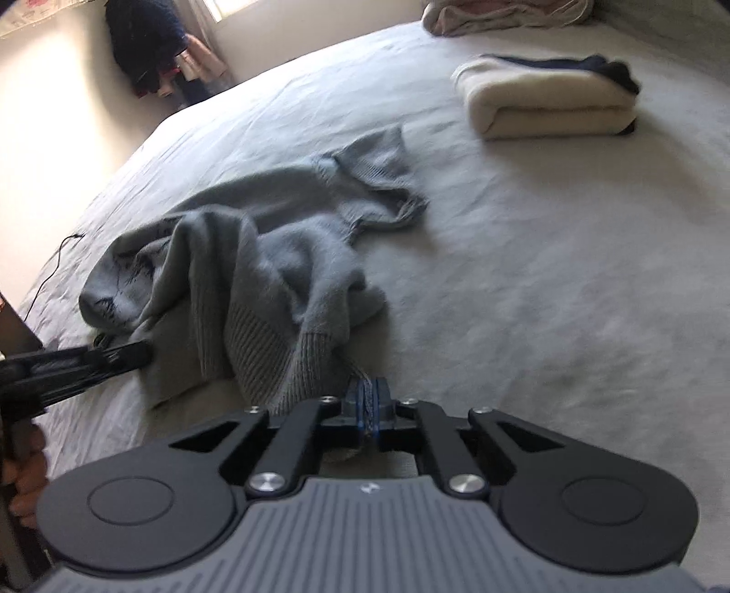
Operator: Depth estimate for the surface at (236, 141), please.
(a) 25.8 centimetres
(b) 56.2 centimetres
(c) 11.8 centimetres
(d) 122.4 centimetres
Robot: b
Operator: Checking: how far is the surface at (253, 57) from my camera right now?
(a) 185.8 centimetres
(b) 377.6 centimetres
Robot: a
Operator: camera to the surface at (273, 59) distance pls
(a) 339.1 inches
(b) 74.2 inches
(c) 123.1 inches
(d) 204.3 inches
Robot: b
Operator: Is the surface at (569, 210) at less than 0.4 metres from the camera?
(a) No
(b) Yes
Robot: b
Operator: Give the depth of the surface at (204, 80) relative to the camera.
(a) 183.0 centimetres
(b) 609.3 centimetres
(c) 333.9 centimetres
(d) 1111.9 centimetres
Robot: a
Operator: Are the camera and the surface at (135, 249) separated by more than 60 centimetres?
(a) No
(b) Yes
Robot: a
